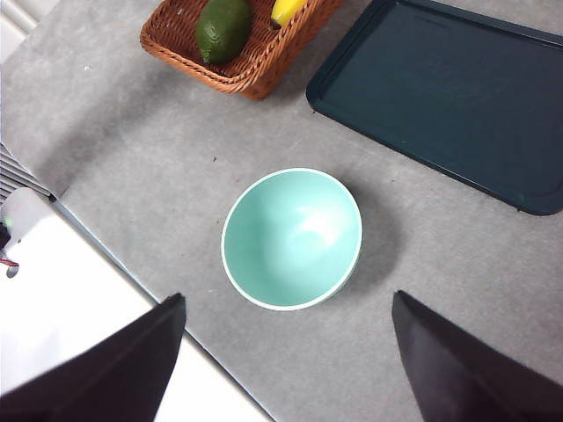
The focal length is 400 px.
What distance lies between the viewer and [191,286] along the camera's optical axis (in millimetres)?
395

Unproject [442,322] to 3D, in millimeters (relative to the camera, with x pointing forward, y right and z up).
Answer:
(99, 38, -28)

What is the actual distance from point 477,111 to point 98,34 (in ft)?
1.813

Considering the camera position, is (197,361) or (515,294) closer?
(515,294)

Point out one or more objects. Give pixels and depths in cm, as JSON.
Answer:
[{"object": "avocado", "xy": [222, 29], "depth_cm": 43.9}]

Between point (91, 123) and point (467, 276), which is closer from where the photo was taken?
point (467, 276)

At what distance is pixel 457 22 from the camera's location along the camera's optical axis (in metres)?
0.403

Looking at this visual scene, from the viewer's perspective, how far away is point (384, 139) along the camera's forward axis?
0.376 meters

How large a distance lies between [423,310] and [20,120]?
67.1 cm

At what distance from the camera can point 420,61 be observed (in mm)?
401

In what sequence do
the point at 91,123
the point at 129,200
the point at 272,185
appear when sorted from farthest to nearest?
the point at 91,123 > the point at 129,200 > the point at 272,185

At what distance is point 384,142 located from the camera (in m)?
0.378

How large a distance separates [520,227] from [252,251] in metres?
0.221

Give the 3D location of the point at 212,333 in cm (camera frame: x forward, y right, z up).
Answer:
(36.9, -7.1, -11.5)

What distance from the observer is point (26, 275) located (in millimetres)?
471

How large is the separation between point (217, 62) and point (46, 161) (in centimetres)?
27.4

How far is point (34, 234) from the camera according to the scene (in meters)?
0.492

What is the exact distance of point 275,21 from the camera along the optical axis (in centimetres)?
43.3
